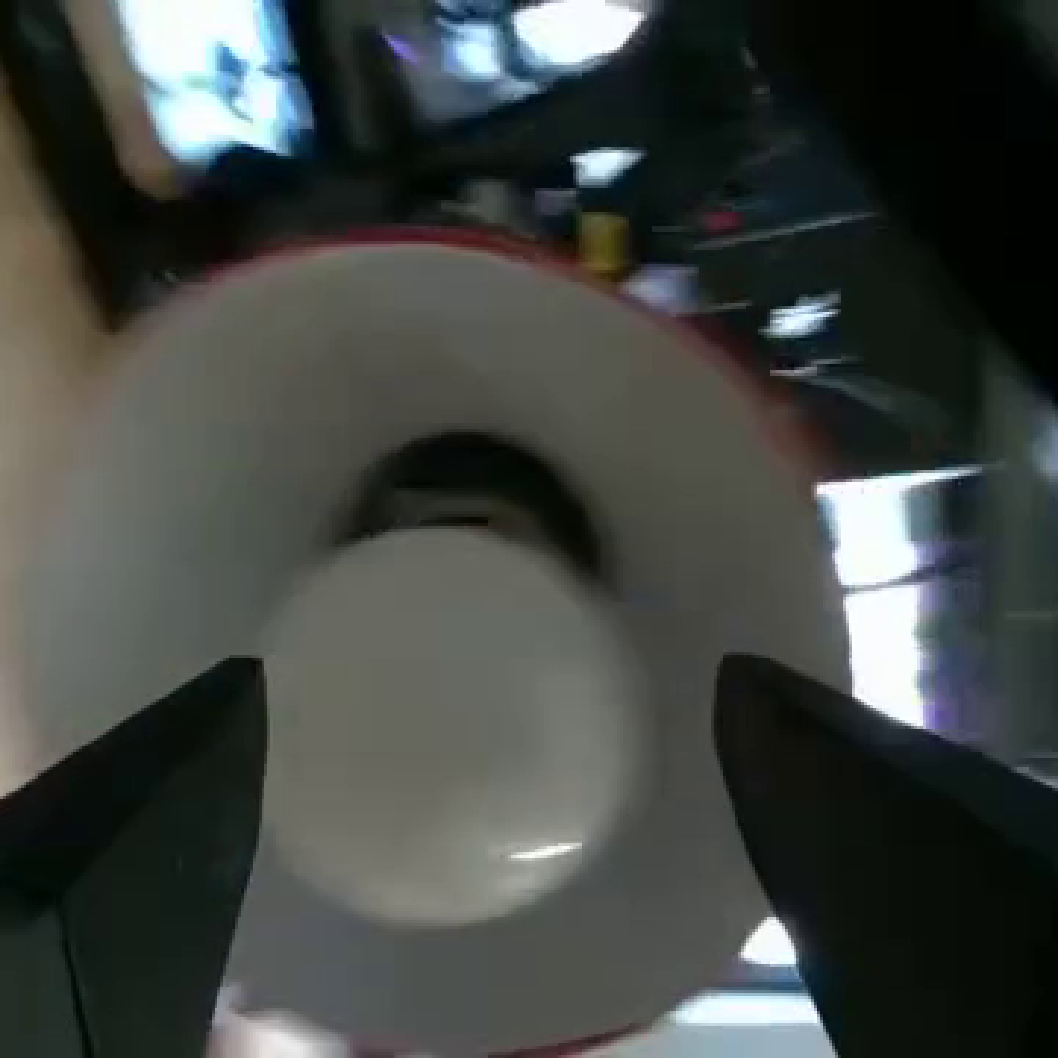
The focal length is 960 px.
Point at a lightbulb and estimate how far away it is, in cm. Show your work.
Pixel: (439, 721)
Edge pixels: (446, 526), (467, 923)
Span in the image = sqrt((467 - 446)^2 + (923 - 526)^2) = 398 px
Actual span ≈ 6.2 cm
Distance from the camera = focal length * actual span / span in the image = 960 * 6.2 / 398 = 15.0 cm
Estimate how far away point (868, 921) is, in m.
0.077
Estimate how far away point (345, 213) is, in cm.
54.5
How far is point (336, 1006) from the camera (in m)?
0.143
